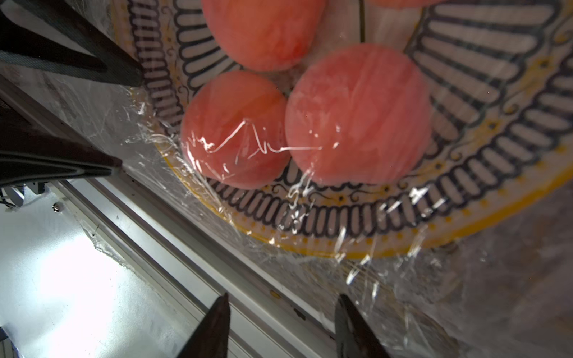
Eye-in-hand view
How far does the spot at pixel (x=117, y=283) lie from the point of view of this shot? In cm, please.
Approx. 25.6cm

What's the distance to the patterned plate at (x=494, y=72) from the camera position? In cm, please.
Approx. 8.3cm

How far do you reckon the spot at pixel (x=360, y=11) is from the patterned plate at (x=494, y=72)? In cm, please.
Approx. 5.1cm

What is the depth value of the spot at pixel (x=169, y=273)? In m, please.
Approx. 0.220m

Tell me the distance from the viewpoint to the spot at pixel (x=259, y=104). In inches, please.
Approx. 3.7in

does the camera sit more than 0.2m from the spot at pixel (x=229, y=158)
No

